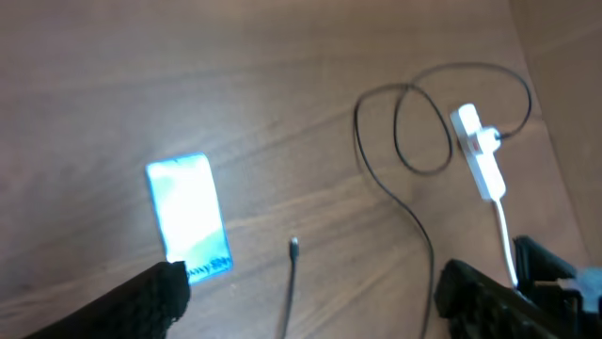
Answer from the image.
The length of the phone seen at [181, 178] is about 157 millimeters.
